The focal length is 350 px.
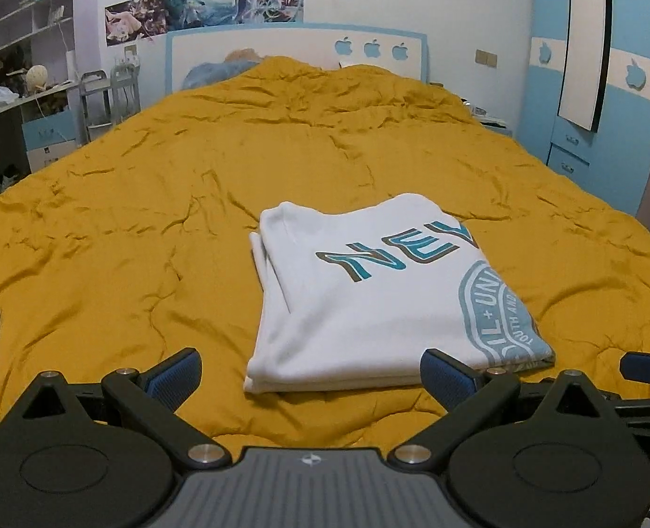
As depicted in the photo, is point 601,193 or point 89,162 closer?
point 89,162

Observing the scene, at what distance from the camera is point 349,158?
2.450 feet

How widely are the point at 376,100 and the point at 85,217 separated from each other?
3.864 feet

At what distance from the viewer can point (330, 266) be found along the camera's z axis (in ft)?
1.06

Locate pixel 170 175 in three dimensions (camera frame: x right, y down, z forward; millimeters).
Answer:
(-292, -169, 612)

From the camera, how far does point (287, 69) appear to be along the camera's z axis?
139.0 centimetres

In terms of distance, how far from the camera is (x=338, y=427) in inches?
8.11

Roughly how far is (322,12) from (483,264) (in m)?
1.86

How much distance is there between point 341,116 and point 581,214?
32.88 inches

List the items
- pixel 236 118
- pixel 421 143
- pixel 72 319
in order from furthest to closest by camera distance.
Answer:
pixel 236 118, pixel 421 143, pixel 72 319

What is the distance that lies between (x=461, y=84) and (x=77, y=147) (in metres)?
2.17

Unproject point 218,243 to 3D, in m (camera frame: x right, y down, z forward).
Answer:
(-0.129, -0.025, 0.414)

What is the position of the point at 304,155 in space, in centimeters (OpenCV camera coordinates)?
(-4.4, -23.7, 74.5)

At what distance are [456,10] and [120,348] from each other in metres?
2.25

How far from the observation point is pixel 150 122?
0.93m

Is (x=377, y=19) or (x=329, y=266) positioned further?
(x=377, y=19)

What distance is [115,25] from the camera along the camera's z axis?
1450mm

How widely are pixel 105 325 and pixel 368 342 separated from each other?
0.23 m

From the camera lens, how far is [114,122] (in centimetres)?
142.9

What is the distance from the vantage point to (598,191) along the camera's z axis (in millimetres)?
1328

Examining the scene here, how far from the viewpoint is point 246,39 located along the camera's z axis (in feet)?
5.22

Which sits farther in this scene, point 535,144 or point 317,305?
point 535,144

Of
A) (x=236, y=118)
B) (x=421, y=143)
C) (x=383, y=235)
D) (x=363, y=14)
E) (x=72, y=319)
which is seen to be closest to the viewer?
(x=72, y=319)
